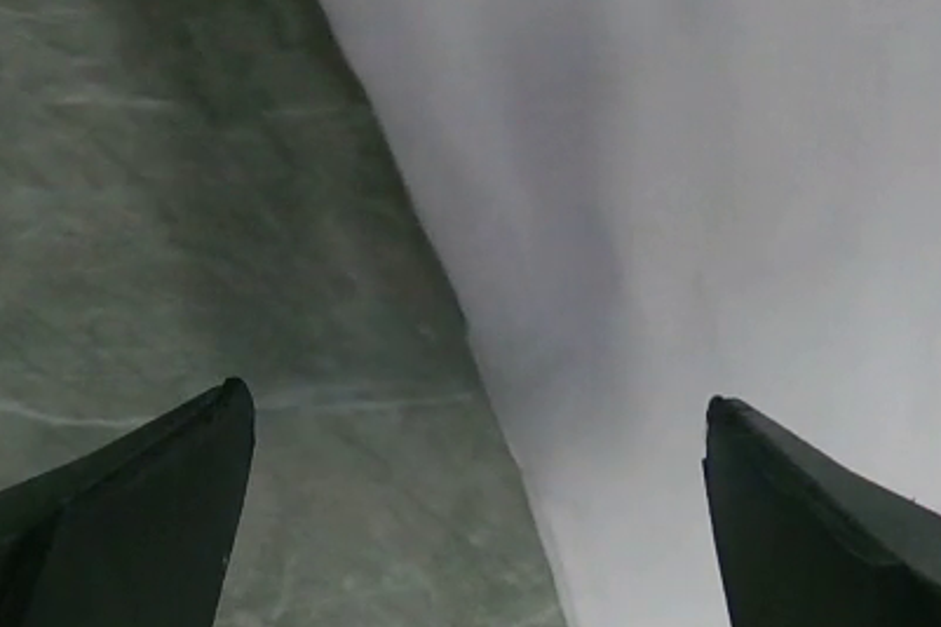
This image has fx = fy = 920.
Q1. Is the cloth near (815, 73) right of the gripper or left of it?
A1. right

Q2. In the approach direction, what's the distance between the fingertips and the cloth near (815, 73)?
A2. Still 6.1 cm.

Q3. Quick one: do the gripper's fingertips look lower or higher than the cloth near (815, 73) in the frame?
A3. In the frame, the gripper's fingertips appear lower than the cloth near (815, 73).

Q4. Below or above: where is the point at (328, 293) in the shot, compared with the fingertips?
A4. In the shot, the point at (328, 293) is above the fingertips.

